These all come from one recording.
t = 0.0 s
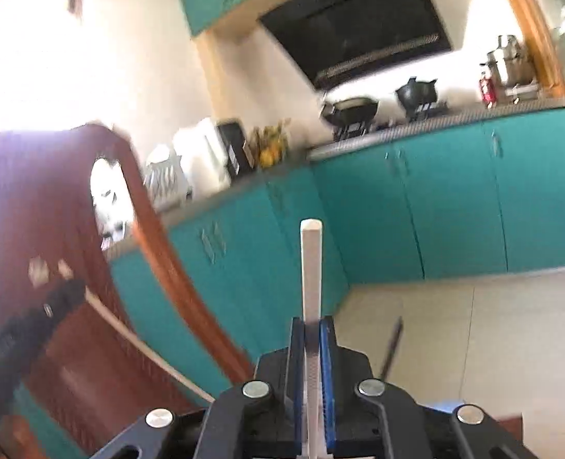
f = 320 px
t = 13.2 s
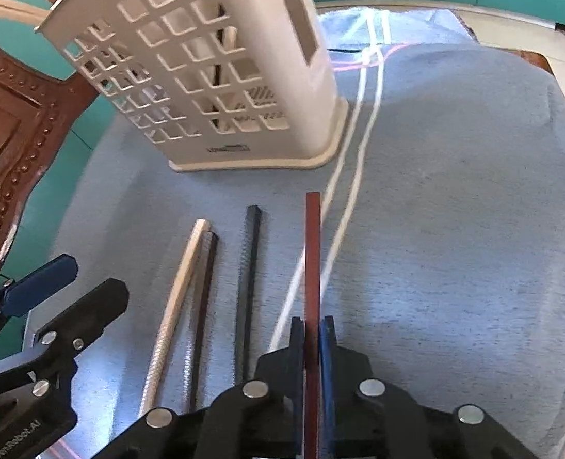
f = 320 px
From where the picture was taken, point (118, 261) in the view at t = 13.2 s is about 0.20m away.
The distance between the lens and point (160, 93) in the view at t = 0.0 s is 1.51m.
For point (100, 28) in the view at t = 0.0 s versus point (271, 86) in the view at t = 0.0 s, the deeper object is point (271, 86) in the view at t = 0.0 s.
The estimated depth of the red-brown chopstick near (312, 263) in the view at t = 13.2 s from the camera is 0.13m.
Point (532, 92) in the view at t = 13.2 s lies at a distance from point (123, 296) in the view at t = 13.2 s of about 0.24m.
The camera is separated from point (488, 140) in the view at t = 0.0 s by 1.04m.
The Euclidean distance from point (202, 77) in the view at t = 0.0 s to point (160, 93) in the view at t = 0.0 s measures 0.34m.
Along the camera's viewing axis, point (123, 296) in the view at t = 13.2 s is 0.13m out.
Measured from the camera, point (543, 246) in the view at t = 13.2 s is 0.10m away.
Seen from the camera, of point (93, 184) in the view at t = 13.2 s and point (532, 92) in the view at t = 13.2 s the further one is point (93, 184) in the view at t = 13.2 s.
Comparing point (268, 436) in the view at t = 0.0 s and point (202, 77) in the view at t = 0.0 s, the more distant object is point (202, 77) in the view at t = 0.0 s.
